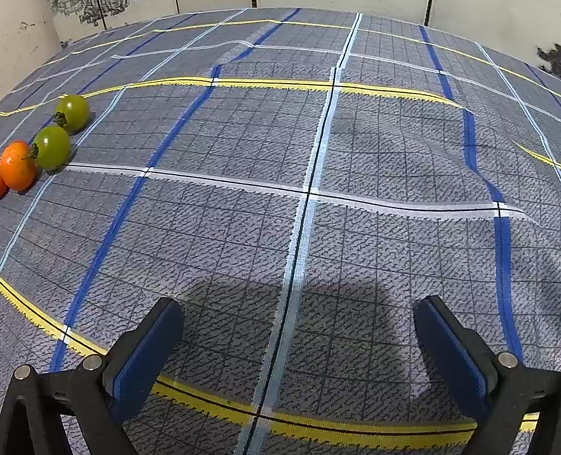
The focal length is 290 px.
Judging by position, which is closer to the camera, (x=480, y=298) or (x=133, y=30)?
(x=480, y=298)

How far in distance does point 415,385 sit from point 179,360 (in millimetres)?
93

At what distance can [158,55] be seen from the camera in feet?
0.98

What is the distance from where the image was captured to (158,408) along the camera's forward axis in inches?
3.60

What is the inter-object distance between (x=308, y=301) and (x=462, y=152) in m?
0.15

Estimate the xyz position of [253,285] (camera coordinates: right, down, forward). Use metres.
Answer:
(-0.012, 0.025, 0.123)

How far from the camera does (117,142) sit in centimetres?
19.2

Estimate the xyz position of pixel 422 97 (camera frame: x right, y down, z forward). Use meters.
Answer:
(0.103, -0.095, 0.178)

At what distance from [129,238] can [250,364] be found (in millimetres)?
91

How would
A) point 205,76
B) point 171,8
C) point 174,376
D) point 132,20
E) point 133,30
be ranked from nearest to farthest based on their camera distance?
point 174,376 < point 205,76 < point 133,30 < point 171,8 < point 132,20

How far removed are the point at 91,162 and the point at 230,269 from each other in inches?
5.86

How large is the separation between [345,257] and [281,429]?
78 millimetres

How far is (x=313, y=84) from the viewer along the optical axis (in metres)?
0.21

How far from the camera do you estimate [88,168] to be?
0.18 m

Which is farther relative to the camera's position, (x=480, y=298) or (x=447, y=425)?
(x=480, y=298)

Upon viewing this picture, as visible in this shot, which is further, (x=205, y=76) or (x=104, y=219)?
(x=205, y=76)

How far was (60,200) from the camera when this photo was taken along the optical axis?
0.16 metres

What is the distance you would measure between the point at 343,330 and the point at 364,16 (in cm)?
47.5

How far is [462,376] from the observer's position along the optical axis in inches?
2.50

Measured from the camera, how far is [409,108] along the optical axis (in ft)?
0.60

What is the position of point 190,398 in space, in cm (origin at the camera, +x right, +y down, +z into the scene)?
(-3.6, 6.6, 9.4)

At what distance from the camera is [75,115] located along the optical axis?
196 millimetres

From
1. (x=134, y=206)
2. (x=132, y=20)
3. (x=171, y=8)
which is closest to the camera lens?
(x=134, y=206)
